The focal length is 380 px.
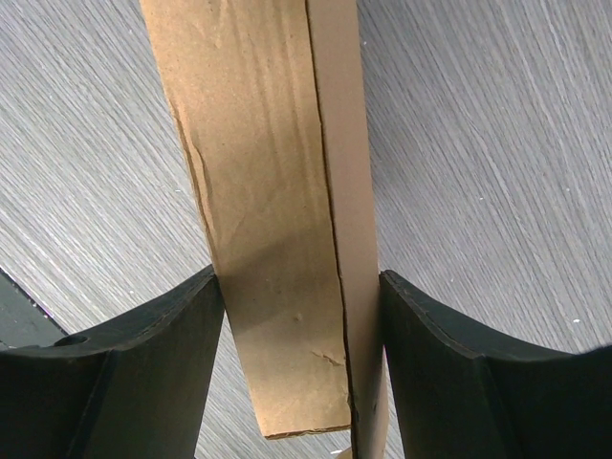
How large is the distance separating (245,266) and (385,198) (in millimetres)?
116

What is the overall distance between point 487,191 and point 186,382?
7.28 inches

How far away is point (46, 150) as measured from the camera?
0.665 ft

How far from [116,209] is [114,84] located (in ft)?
0.23

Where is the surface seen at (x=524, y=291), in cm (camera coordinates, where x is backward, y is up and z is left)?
(-23.5, -3.9, -13.7)

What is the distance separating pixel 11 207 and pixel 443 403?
24.7 cm

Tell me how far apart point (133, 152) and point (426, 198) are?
0.542ft

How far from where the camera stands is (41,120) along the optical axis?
7.76 inches

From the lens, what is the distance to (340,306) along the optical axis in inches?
4.77

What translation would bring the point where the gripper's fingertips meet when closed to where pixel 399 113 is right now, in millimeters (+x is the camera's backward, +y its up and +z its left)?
(-47, 79, -51)

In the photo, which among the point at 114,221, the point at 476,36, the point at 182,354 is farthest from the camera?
the point at 114,221

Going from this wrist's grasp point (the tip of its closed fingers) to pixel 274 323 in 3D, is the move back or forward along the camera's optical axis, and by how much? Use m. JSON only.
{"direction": "back", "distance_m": 0.022}

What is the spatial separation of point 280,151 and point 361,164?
0.04m

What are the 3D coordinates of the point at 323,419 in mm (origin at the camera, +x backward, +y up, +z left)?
(-140, -72, -6)

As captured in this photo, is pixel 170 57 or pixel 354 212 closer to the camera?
pixel 170 57

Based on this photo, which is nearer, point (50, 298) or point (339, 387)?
point (339, 387)

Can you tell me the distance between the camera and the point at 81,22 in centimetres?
18.0

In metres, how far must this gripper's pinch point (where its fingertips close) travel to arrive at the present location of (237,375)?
0.15

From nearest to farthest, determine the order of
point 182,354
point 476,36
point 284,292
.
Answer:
point 182,354 → point 284,292 → point 476,36

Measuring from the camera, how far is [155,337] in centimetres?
8.1

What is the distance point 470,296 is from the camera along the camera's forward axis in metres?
0.24

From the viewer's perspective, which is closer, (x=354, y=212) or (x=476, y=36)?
(x=354, y=212)

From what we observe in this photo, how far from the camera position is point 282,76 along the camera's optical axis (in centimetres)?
10.2

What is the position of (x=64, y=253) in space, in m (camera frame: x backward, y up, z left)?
(-0.225, -0.015, 0.148)

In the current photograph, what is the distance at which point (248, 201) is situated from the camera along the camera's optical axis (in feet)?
0.37

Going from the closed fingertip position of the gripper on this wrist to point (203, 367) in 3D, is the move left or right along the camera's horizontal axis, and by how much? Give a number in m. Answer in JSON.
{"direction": "left", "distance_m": 0.030}

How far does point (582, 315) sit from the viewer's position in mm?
242
